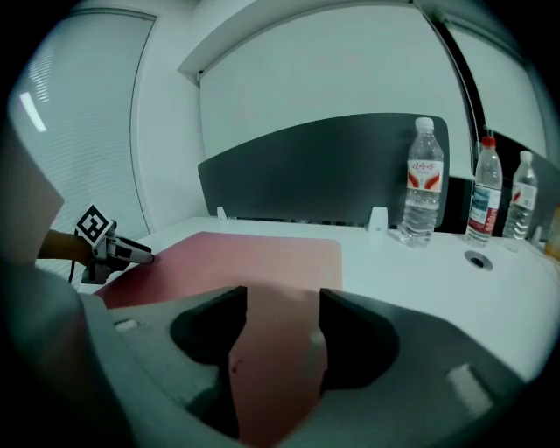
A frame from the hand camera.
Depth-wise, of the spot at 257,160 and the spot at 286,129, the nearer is the spot at 286,129.
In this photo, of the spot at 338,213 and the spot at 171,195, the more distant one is the spot at 171,195.
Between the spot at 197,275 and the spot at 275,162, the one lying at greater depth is the spot at 275,162.
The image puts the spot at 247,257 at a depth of 0.244 m.
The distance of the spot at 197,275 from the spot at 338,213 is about 0.323 m.
